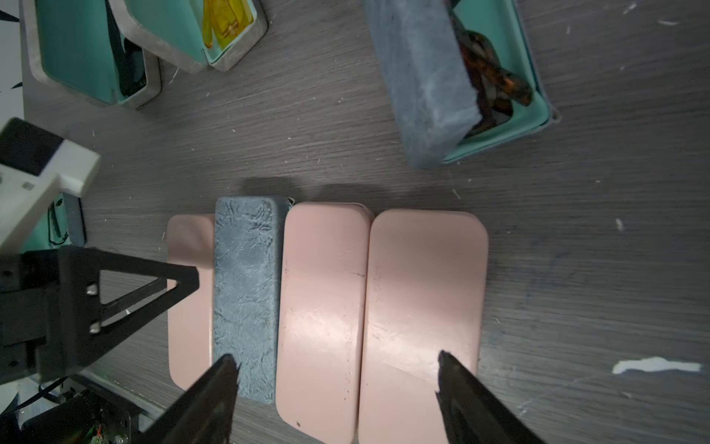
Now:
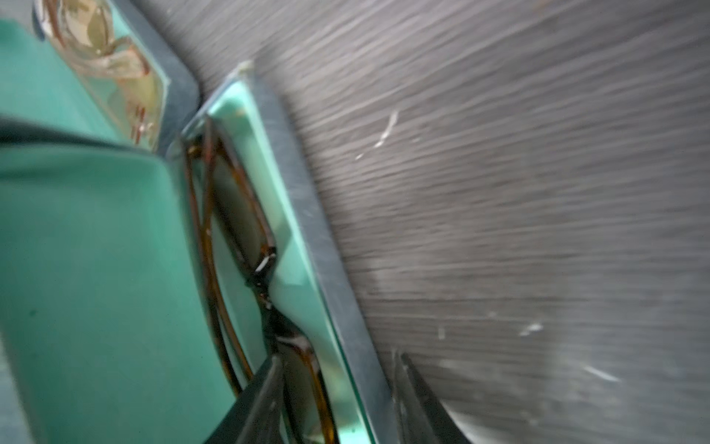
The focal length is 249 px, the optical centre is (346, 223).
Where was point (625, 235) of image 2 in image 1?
out of view
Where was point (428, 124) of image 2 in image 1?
out of view
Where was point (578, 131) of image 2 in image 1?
out of view
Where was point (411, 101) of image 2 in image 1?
out of view
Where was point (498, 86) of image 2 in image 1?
out of view
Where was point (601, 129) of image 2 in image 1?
out of view
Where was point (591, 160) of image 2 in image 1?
out of view
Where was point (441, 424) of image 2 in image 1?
on the gripper
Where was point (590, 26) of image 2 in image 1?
out of view
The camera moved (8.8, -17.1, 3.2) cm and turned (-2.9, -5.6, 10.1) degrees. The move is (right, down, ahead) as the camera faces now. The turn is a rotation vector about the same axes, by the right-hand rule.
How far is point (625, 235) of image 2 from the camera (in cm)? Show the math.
In image 1: out of view, so can't triangulate
Depth by eye: about 6.0 cm
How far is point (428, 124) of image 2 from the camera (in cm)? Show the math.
In image 1: out of view, so can't triangulate
Depth by eye: about 7.8 cm
